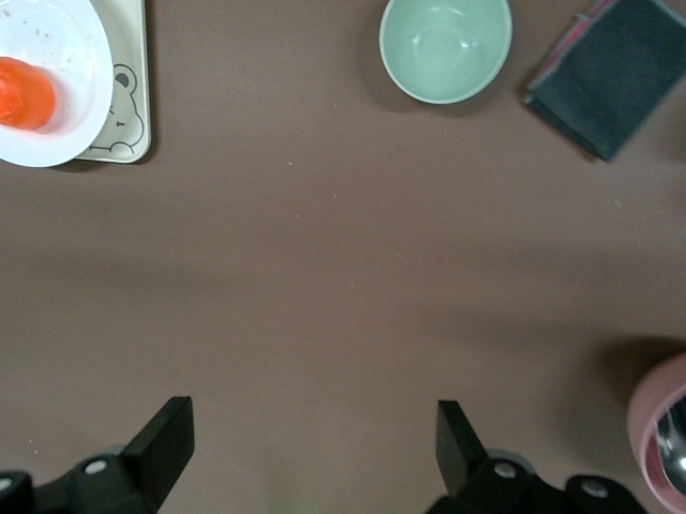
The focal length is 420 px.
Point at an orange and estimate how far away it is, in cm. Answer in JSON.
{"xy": [27, 95], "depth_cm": 45.4}
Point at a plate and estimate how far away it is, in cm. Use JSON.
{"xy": [58, 36], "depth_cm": 47.8}
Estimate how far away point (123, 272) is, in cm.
55.0
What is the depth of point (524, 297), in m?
0.499
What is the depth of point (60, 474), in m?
0.660
